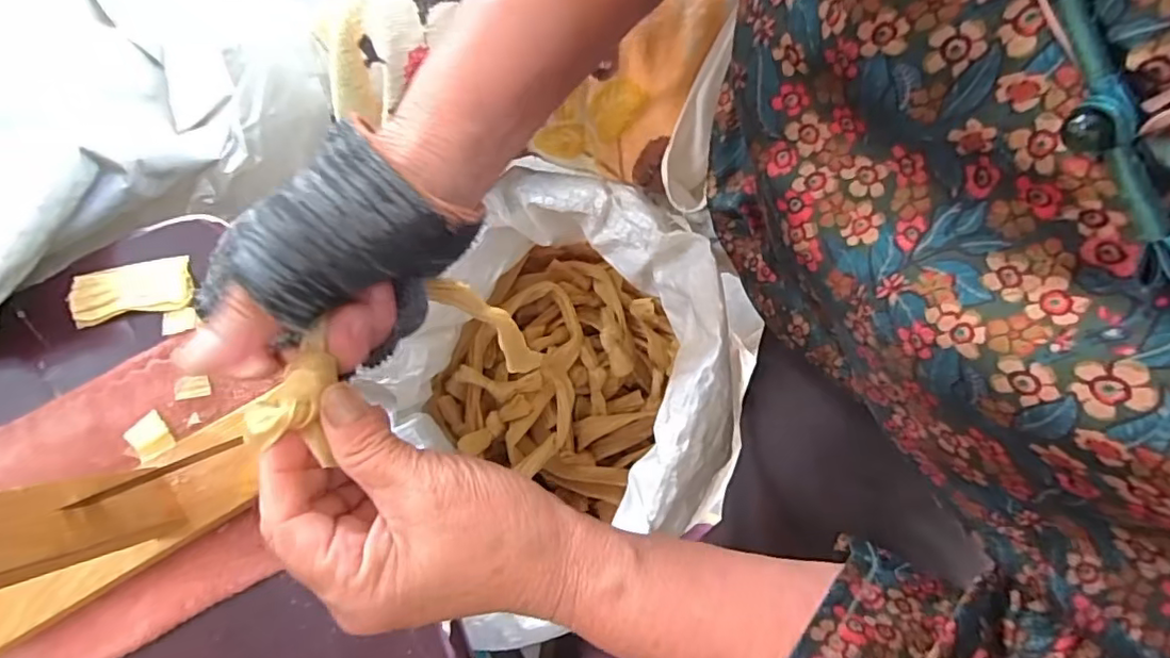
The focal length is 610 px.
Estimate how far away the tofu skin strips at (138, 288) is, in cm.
35.3
